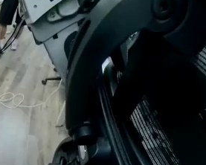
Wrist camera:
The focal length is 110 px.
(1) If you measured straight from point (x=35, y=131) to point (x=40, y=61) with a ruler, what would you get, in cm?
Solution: About 125.0 centimetres, straight-line.
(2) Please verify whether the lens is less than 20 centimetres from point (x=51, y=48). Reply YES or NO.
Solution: YES
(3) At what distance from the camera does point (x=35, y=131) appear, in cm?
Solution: That's 99.8 centimetres.
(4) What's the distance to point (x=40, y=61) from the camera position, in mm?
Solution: 1902 millimetres, roughly.
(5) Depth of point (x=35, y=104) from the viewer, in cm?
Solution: Roughly 123.7 centimetres from the viewpoint.
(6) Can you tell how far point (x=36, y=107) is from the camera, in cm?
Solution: Somewhere near 121.9 centimetres.
